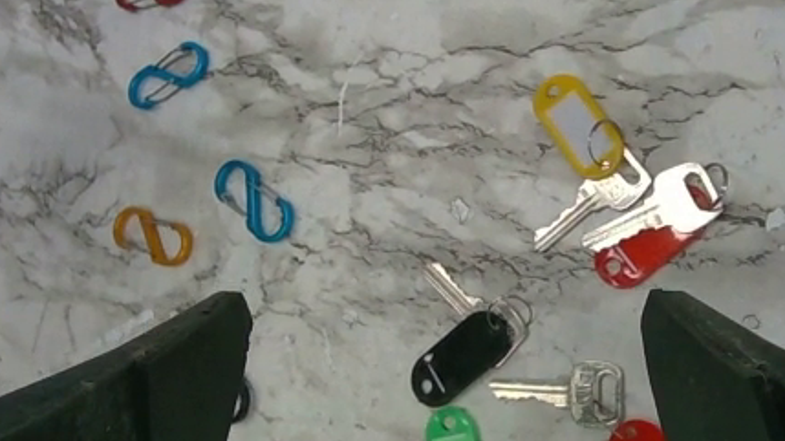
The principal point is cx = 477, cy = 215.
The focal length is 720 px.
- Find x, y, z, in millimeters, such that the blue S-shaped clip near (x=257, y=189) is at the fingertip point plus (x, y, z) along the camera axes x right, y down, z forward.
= -98, -31, 193
